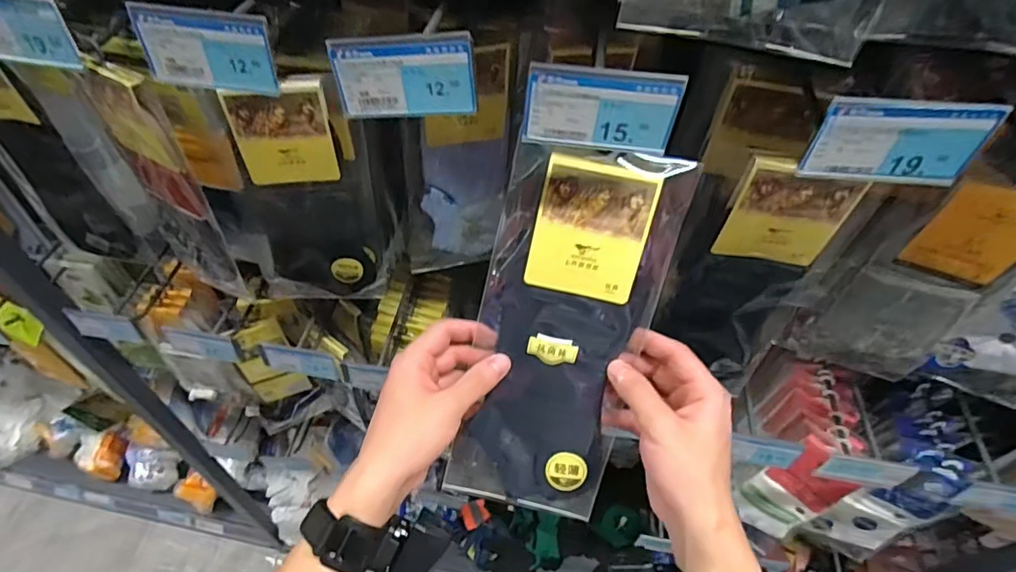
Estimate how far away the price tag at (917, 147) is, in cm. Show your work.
Endpoints: (797, 175), (1010, 106)
Real size: about 11.5 cm
Size in pixels = sqrt((1010 - 797)^2 + (175 - 106)^2) = 224 px
Focal length: about 540 px
Depth = focal length * real size / size in pixels = 540 * 11.5 / 224 = 27.7 cm
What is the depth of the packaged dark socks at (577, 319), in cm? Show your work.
Endpoints: (610, 152), (527, 507)
Real size: about 27.1 cm
Size in pixels = sqrt((610 - 527)^2 + (507 - 152)^2) = 365 px
Depth = focal length * real size / size in pixels = 540 * 27.1 / 365 = 40.1 cm
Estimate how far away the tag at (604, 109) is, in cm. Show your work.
Endpoints: (525, 98), (677, 114)
Real size: about 8.4 cm
Size in pixels = sqrt((677 - 525)^2 + (114 - 98)^2) = 153 px
Depth = focal length * real size / size in pixels = 540 * 8.4 / 153 = 29.6 cm
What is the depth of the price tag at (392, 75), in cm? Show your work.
Endpoints: (335, 79), (474, 71)
Real size: about 7.9 cm
Size in pixels = sqrt((474 - 335)^2 + (79 - 71)^2) = 139 px
Depth = focal length * real size / size in pixels = 540 * 7.9 / 139 = 30.7 cm
